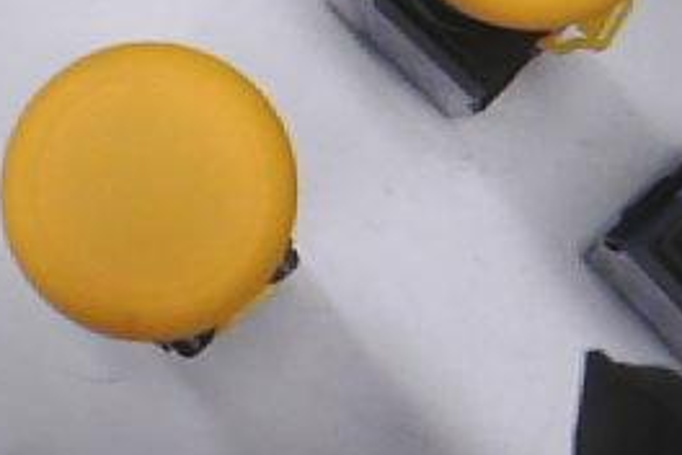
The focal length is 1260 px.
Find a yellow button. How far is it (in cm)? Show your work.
Position in the image: (148, 169)
Edge pixels: (148, 45), (148, 339)
Size in pixels = 339 - 45 = 294 px
True size ~ 3.7 cm
Distance = focal length * true size / size in pixels = 1260 * 3.7 / 294 = 15.9 cm
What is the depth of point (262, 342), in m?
0.23
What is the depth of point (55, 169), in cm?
15.9
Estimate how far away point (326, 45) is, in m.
0.24
